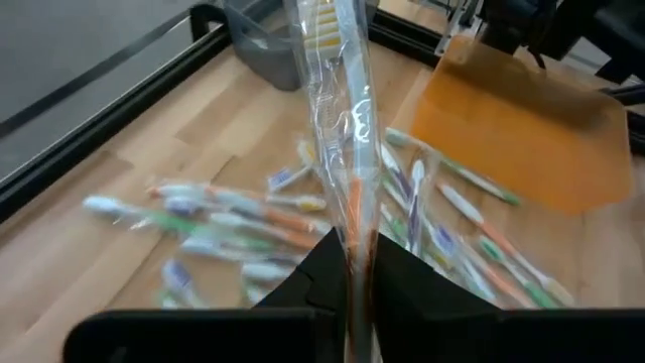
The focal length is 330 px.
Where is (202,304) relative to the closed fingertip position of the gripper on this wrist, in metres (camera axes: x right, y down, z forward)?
(-0.118, 0.086, 0.176)

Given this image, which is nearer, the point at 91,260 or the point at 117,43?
the point at 91,260

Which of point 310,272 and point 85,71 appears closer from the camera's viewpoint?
point 310,272

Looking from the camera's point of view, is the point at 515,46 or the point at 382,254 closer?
the point at 382,254

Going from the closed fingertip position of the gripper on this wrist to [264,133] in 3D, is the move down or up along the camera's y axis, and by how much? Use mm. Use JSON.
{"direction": "up", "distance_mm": 82}

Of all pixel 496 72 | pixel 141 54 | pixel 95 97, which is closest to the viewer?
pixel 496 72

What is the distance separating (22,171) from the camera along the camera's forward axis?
31.0 cm

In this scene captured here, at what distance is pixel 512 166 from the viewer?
395 mm

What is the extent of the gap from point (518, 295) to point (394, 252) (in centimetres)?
31.2

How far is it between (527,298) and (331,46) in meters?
0.334

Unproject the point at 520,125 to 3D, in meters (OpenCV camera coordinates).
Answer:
(0.294, -0.089, 0.489)

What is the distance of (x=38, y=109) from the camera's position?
141.2 centimetres

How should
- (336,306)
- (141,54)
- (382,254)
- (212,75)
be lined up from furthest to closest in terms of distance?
1. (141,54)
2. (212,75)
3. (382,254)
4. (336,306)

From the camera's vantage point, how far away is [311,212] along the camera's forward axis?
35.0 cm

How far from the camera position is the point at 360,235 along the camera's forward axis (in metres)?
0.097

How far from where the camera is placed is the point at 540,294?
1.091 feet

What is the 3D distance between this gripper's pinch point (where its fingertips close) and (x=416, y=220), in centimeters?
24.3

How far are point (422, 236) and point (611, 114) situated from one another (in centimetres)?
36.1

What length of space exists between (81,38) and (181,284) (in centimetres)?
201.0

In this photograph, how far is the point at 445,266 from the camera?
32.8cm

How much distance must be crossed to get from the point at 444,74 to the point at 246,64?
308mm

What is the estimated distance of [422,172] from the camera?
1.217 ft

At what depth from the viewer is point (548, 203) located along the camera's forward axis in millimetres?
405

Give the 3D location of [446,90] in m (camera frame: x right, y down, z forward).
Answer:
(0.188, -0.145, 0.503)

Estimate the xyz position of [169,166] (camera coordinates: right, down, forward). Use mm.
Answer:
(-172, -19, 359)

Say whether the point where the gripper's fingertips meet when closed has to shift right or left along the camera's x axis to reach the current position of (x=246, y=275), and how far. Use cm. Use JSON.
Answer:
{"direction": "left", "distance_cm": 8.3}

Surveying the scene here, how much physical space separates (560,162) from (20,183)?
61.4cm
